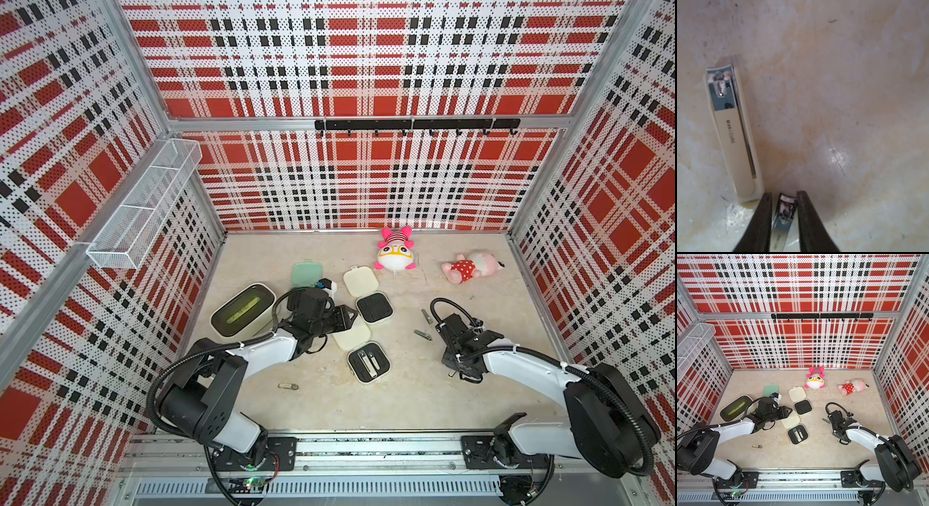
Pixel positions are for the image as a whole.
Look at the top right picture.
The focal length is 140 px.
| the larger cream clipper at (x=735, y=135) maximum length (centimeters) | 8.8 |
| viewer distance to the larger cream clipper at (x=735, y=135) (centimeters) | 9.1 |
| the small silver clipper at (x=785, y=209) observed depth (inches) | 4.0 |
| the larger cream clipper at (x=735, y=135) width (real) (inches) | 0.9 |
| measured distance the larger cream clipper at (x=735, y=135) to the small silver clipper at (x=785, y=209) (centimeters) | 6.0 |
